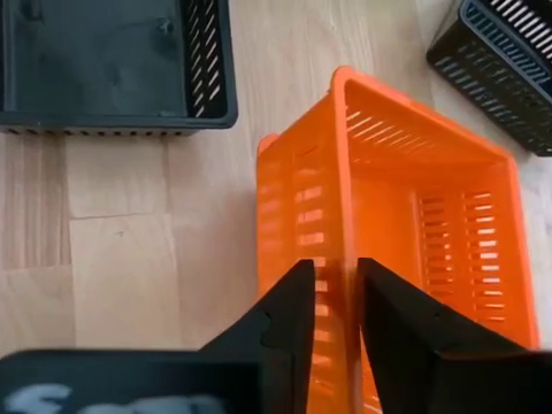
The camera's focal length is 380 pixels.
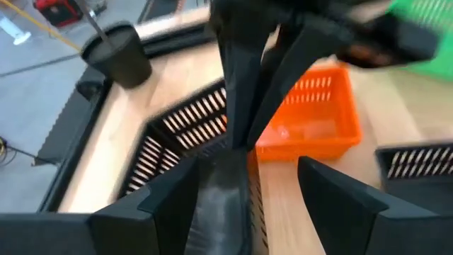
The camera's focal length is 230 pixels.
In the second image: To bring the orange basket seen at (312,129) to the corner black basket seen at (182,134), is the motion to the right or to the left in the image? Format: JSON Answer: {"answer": "left"}
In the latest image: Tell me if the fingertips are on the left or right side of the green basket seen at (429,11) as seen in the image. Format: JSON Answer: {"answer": "left"}
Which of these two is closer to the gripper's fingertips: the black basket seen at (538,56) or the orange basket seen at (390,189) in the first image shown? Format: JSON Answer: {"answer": "orange basket"}
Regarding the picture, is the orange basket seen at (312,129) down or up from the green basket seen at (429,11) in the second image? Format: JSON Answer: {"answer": "down"}
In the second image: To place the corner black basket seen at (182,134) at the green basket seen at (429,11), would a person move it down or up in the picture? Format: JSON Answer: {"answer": "up"}
